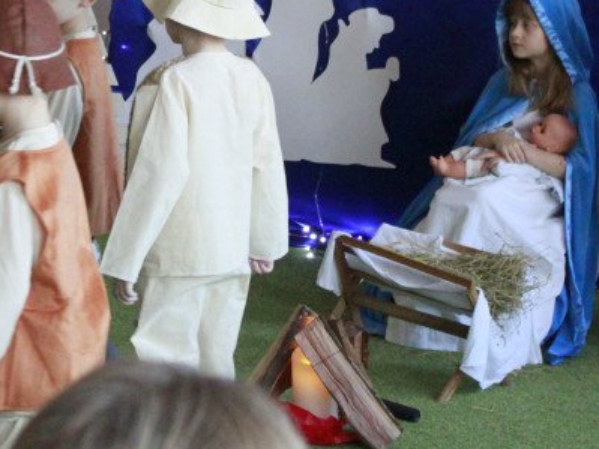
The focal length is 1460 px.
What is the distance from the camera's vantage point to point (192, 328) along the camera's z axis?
144 inches

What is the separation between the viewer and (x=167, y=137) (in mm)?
3388

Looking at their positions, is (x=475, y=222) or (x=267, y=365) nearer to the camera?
(x=267, y=365)

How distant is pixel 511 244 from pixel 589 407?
655 millimetres

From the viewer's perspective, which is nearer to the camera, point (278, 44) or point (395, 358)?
point (395, 358)

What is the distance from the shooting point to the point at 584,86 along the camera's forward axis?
5.23m

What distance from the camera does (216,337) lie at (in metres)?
3.71

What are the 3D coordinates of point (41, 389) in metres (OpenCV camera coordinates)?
(-0.46, 0.30, 2.59)

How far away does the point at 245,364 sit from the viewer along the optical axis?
477cm

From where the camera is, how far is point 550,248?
511 centimetres

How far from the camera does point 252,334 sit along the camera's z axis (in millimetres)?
5081

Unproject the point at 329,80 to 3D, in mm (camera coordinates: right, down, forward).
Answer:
(124, -601, 6093)

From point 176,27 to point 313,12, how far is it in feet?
8.26

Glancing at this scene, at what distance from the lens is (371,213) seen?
6179mm

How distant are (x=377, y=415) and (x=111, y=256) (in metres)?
1.11

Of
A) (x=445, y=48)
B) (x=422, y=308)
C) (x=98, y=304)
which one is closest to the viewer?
(x=98, y=304)

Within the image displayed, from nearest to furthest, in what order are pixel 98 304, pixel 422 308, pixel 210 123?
pixel 98 304 < pixel 210 123 < pixel 422 308

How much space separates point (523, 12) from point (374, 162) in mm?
1162

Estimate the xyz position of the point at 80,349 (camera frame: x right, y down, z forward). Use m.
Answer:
(-0.39, 0.22, 2.60)

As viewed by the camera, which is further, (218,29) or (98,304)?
(218,29)

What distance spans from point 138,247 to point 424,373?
1.73 meters

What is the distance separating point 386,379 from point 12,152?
8.04 ft

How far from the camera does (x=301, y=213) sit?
628 centimetres
